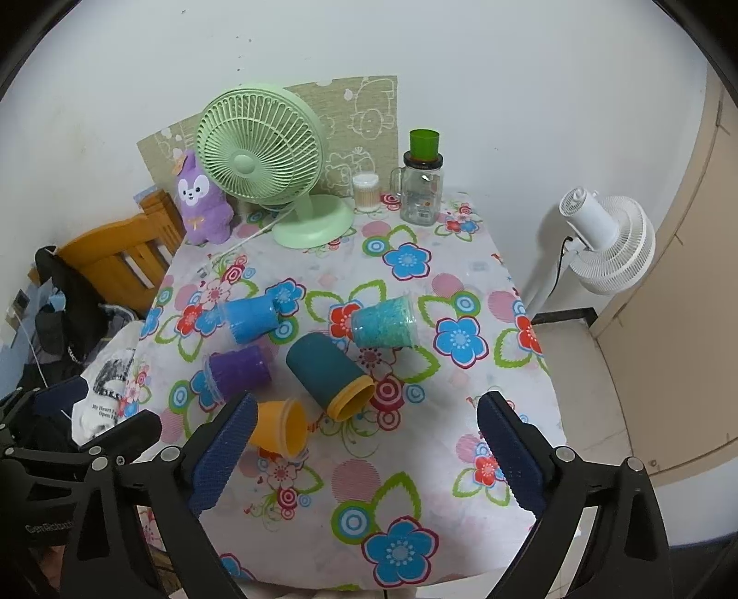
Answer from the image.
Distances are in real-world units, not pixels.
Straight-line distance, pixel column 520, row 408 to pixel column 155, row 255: 36.9 inches.
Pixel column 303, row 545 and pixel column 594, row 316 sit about 60.1 inches from each other.
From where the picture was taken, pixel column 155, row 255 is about 25.7 inches away.
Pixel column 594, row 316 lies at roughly 43.5 inches from the camera.
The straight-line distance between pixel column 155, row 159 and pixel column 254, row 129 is 16.3 inches.
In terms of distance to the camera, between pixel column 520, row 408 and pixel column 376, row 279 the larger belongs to pixel column 376, row 279.
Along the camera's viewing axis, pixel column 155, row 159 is 18.0 inches out.
